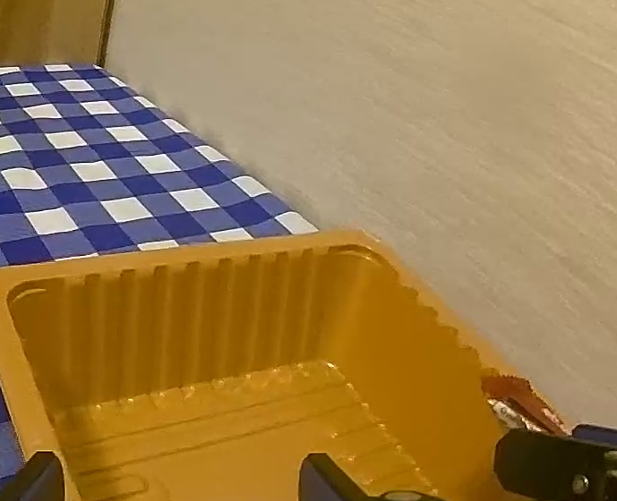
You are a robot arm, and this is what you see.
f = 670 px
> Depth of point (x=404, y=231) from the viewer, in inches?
approximately 17.1 inches
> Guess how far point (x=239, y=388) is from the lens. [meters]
approximately 0.325 meters
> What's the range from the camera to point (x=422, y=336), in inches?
approximately 12.7 inches
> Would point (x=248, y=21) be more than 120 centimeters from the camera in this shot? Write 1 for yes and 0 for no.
0
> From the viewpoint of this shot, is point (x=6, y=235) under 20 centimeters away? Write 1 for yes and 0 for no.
0
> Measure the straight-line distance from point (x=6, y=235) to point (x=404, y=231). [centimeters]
approximately 25.2 centimeters
